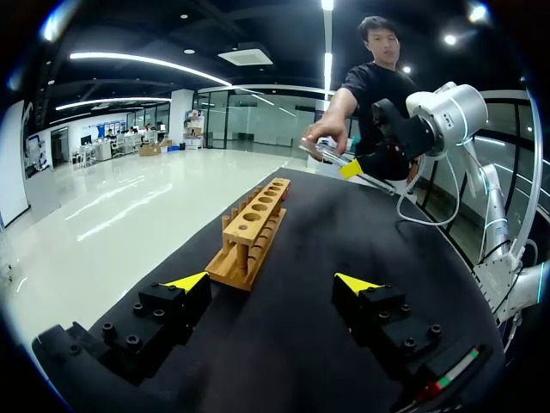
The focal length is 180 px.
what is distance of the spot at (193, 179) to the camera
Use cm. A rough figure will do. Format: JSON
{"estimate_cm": 317}
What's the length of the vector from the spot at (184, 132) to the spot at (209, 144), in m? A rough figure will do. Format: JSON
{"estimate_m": 1.11}
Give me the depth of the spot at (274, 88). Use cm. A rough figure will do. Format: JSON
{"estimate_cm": 508}
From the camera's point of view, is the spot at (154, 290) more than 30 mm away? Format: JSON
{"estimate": true}
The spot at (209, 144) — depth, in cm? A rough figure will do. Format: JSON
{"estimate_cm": 612}
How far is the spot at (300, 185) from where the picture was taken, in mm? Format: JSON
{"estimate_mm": 715}
